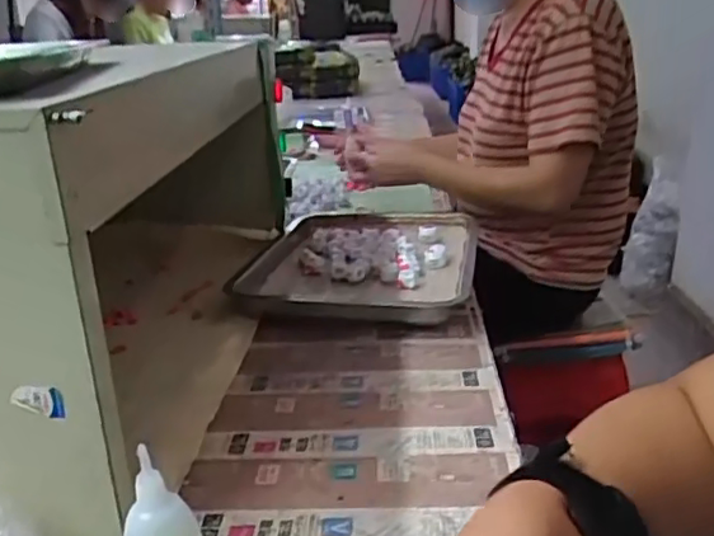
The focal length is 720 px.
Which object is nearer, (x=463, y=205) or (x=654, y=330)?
(x=463, y=205)

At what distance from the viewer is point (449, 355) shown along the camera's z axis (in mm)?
646

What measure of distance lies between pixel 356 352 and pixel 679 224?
1301 mm

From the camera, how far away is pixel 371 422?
55.8 cm

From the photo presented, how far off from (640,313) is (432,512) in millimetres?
1418

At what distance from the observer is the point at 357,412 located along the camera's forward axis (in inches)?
22.52

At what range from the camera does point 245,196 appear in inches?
38.81

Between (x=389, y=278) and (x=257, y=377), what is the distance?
199mm

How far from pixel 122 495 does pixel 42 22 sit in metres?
2.510

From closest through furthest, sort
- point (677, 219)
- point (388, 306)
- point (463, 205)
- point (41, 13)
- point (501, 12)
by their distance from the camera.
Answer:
point (388, 306)
point (501, 12)
point (463, 205)
point (677, 219)
point (41, 13)

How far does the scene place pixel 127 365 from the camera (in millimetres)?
652

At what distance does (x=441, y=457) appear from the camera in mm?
515

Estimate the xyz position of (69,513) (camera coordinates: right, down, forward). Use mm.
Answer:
(-178, 152, 444)

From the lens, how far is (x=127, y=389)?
24.21 inches

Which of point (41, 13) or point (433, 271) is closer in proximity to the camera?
point (433, 271)

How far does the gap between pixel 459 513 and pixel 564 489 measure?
20.0cm

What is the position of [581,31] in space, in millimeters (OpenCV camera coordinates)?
(232, -245, 744)

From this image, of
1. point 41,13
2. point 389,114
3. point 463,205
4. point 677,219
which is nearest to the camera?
point 463,205

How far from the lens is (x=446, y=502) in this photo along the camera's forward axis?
1.550ft

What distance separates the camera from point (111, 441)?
16.60 inches

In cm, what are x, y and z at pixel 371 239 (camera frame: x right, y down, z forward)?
(1.7, -3.3, 83.8)

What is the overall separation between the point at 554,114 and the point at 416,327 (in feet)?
0.939

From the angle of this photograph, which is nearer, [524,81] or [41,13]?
[524,81]
